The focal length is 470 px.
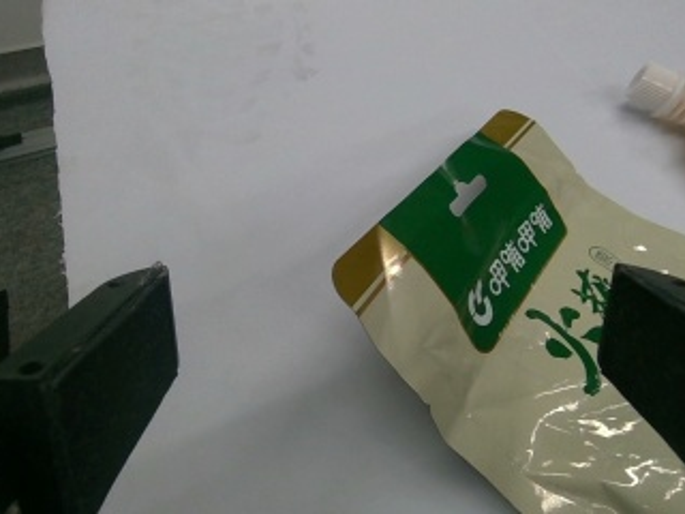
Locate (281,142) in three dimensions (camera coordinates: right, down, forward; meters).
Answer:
(-0.027, -0.051, 0.209)

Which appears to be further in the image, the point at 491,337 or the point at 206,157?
the point at 206,157

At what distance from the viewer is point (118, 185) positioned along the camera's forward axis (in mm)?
194

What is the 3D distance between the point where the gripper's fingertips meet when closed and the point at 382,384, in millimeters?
44

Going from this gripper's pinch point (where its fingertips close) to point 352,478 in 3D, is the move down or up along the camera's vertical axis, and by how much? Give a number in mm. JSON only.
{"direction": "down", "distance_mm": 54}

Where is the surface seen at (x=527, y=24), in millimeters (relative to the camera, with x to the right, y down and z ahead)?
(107, -134, 267)

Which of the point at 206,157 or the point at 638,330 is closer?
the point at 638,330

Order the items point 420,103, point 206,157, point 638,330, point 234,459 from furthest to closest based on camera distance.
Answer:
point 420,103, point 206,157, point 234,459, point 638,330

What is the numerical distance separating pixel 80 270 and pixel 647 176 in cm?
22.9

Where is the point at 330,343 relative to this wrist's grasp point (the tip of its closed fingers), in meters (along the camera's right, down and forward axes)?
(-0.012, 0.021, 0.038)

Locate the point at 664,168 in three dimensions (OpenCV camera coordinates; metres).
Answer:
(0.138, -0.038, 0.199)

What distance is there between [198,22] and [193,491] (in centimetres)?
25.1

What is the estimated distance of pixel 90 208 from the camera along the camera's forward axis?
186mm

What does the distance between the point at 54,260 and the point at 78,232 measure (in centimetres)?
87.2

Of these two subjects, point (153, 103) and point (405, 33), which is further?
point (405, 33)

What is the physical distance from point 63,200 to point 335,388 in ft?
0.455

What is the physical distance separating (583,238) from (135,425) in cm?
16.4

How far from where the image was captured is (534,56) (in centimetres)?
24.8

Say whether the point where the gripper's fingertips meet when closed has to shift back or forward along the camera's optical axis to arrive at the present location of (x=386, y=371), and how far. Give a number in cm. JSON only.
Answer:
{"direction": "forward", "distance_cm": 3.2}

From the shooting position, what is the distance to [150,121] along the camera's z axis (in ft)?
0.714

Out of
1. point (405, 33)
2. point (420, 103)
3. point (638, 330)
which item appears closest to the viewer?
point (638, 330)

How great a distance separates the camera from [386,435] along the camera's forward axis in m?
0.135

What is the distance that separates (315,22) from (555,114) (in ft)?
0.472

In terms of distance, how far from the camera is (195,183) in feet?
0.637

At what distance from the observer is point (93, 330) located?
2.67 inches

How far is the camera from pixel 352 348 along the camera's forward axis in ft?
0.494

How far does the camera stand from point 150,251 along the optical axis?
0.174 meters
